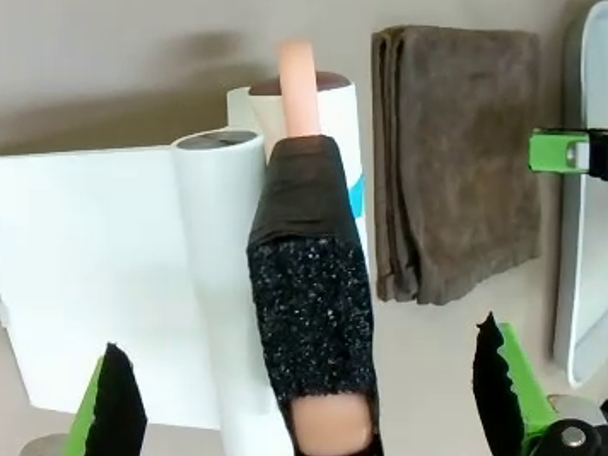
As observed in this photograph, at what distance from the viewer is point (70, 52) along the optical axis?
0.687ft

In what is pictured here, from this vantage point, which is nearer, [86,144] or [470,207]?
[86,144]

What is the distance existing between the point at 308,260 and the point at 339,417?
0.108 ft

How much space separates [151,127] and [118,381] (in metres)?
0.133

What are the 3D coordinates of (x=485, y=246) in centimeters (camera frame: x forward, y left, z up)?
(39.7, -12.1, -1.3)

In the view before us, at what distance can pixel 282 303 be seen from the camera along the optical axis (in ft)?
0.341

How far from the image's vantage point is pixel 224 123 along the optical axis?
10.27 inches

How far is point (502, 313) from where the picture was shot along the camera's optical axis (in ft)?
1.527

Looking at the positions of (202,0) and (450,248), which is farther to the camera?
(450,248)

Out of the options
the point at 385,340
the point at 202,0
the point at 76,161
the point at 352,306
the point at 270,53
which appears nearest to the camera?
the point at 352,306

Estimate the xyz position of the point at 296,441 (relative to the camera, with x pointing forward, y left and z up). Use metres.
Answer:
(0.117, 0.001, -0.042)

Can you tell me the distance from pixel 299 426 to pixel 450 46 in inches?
11.06

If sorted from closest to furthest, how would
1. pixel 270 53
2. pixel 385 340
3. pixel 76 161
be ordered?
1. pixel 76 161
2. pixel 270 53
3. pixel 385 340

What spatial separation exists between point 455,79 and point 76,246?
248 millimetres

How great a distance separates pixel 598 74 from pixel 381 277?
32.9cm

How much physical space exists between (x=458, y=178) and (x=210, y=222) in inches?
9.61

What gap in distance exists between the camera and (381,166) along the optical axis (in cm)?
33.2

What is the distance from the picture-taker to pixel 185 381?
20.0 cm

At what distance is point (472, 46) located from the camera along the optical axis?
35.7cm

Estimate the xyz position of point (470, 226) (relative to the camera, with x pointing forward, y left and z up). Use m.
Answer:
(0.385, -0.107, 0.001)

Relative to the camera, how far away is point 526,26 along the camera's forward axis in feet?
1.357

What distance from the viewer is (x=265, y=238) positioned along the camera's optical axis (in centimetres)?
10.3

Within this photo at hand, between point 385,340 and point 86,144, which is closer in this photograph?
point 86,144
